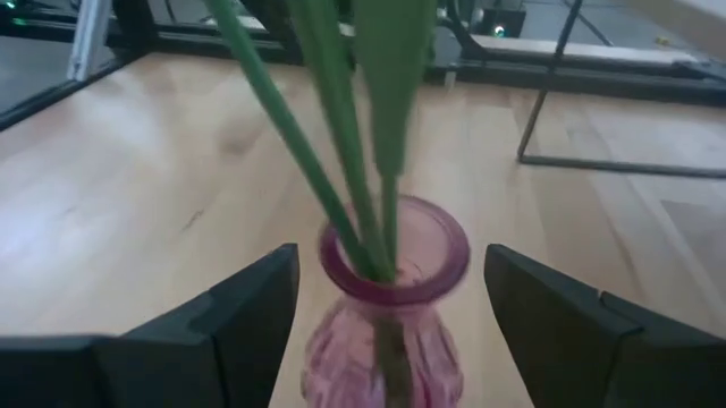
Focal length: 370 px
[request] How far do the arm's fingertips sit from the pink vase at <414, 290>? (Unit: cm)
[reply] 2 centimeters
